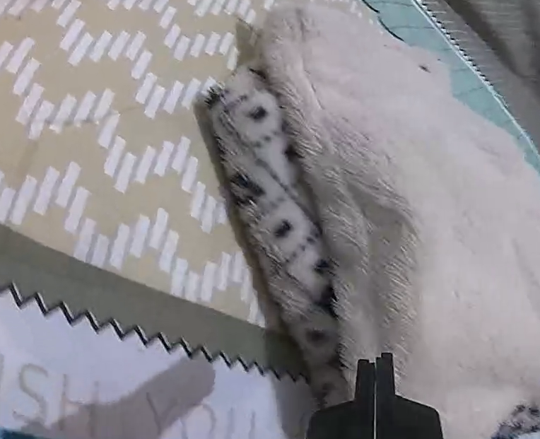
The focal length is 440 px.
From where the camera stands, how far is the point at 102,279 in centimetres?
13.9

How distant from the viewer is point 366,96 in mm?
199

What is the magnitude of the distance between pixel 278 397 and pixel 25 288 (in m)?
0.110

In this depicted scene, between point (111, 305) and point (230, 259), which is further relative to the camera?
point (230, 259)

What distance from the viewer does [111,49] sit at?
160 millimetres

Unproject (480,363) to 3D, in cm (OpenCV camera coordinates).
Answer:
(9.9, 6.9, 18.2)

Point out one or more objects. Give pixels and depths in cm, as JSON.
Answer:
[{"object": "fleece garment", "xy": [430, 220], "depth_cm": 18.2}]

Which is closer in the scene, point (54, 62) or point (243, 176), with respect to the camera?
point (54, 62)

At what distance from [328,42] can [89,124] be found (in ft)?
0.393

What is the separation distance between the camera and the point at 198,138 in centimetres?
17.9

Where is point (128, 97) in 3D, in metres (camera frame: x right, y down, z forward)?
(-0.057, -0.048, 0.162)

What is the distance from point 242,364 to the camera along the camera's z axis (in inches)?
6.54

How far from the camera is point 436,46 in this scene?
0.397 metres

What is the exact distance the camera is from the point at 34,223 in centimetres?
12.8

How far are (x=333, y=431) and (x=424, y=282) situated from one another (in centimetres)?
9.7

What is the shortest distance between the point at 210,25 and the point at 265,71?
0.040 m

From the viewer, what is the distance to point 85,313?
0.132 m

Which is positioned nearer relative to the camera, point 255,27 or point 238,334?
point 238,334
